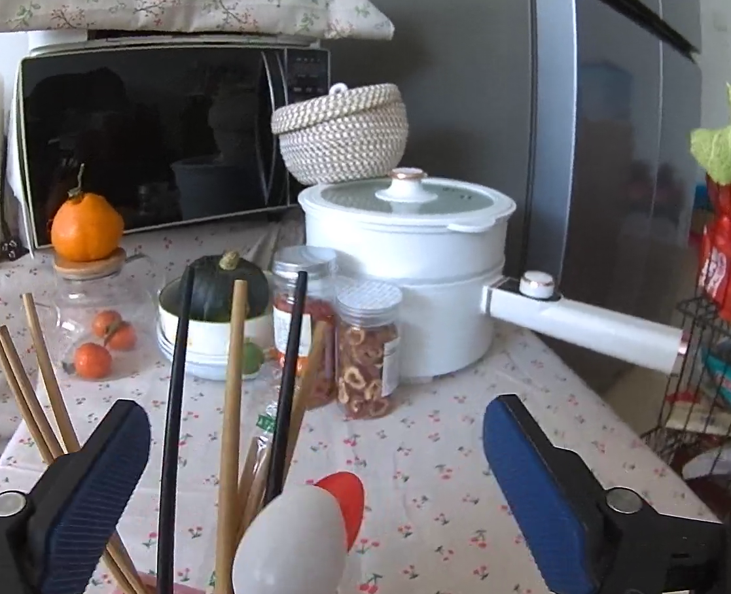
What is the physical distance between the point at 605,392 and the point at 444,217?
79.4 cm

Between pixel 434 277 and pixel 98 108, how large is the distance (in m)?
0.452

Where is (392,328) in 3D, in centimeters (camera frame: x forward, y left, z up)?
(43.1, -2.5, -2.8)

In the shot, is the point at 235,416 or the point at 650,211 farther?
the point at 650,211

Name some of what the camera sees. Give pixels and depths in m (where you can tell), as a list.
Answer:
- glass jars (368, 349)
- white lidded pot (411, 277): 0.449 m
- white plastic spoon (290, 555): 0.135 m
- red spoon (345, 496): 0.155 m
- brown wooden chopsticks (231, 414): 0.159 m
- black chopsticks (175, 414): 0.165 m

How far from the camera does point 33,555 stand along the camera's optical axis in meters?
0.055

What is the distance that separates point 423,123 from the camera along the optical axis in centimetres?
80.8

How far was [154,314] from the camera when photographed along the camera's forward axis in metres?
0.525

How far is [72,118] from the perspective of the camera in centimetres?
48.7

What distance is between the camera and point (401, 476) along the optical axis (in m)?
0.382

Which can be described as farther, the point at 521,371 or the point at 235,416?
the point at 521,371

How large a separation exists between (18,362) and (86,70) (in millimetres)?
490

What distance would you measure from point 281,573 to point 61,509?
89 mm

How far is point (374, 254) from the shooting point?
1.466 feet

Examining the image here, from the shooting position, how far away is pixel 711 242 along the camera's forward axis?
0.432 metres

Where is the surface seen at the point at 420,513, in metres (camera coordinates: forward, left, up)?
(0.344, -0.044, -0.165)

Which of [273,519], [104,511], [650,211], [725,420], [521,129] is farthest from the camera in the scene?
[650,211]

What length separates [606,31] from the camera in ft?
1.982
